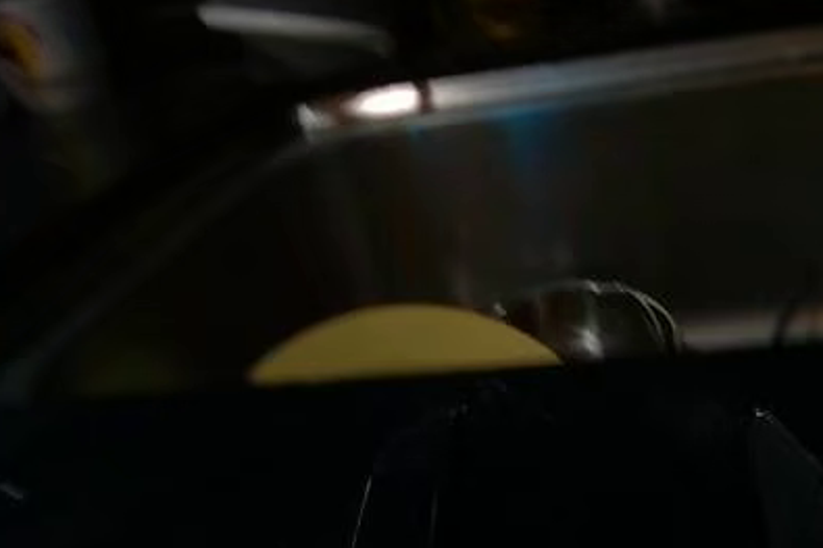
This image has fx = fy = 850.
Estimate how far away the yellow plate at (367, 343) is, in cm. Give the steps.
Actual size ≈ 12.8 cm
Edge pixels: (271, 350), (521, 332)
Size in pixels = √((521 - 271)² + (350 - 332)²) = 251 px
Depth = focal length · actual size / size in pixels = 850 · 12.8 / 251 = 43.3 cm
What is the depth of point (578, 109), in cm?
52.7
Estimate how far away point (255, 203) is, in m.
0.481
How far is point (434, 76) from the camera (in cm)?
54.9
